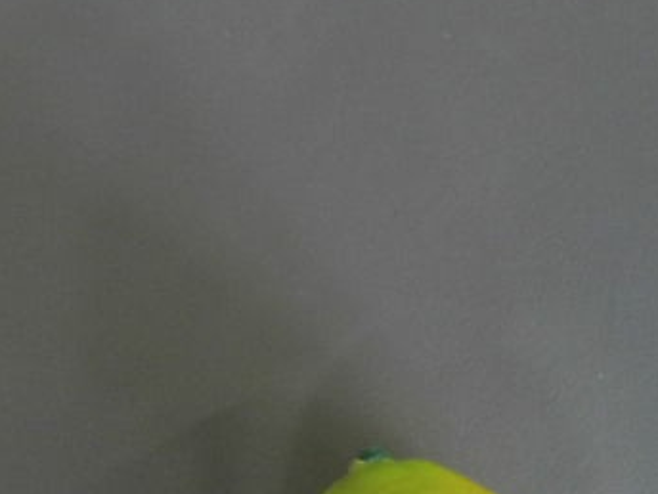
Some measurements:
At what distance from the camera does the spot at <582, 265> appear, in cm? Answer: About 18.7 cm
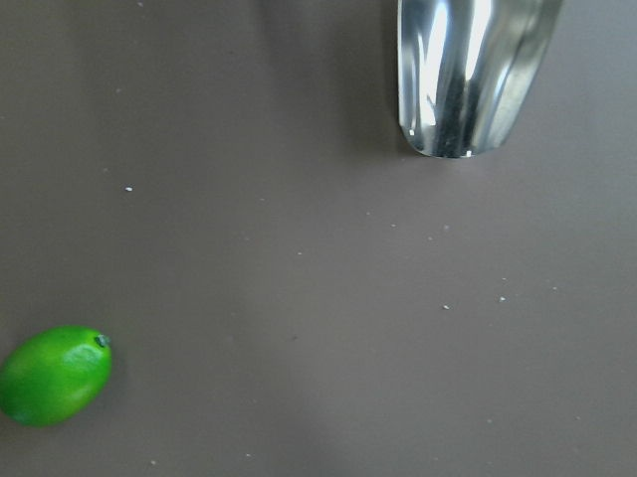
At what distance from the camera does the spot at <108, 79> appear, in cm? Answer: About 29.2 cm
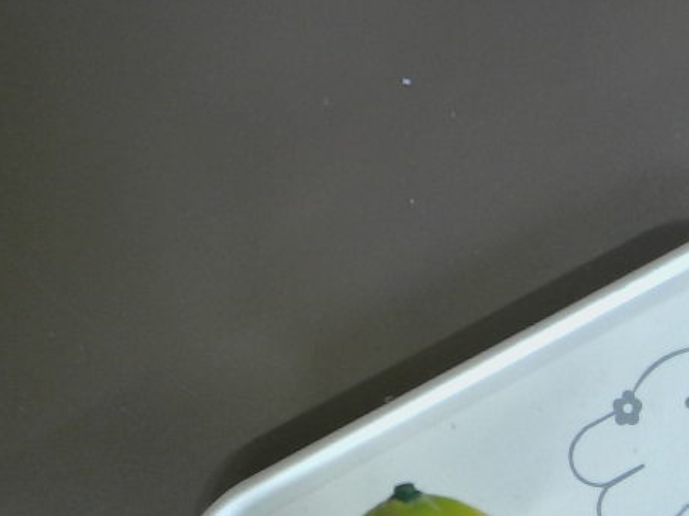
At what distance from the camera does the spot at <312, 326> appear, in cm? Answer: About 21.2 cm
